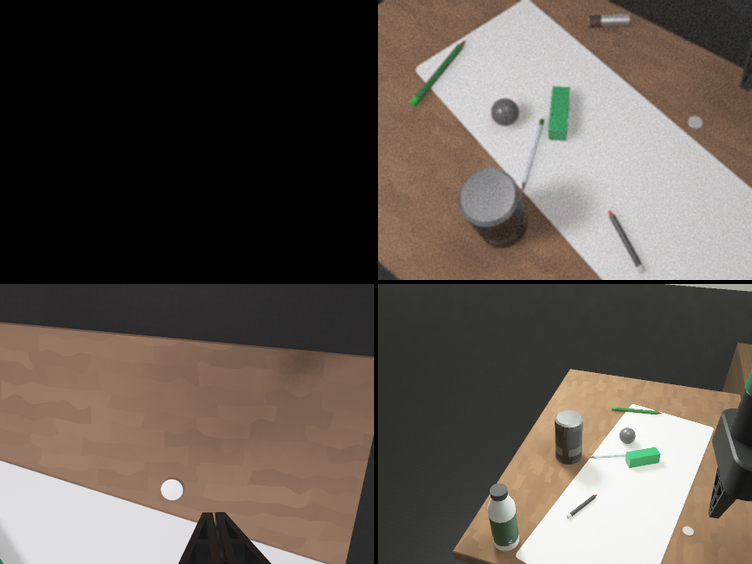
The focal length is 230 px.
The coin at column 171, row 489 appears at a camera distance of twenty-two centimetres.
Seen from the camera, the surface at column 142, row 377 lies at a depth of twenty-one centimetres.
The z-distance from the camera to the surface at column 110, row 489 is twenty-two centimetres.
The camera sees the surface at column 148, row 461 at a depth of twenty-two centimetres.
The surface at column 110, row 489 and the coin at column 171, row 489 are six centimetres apart.
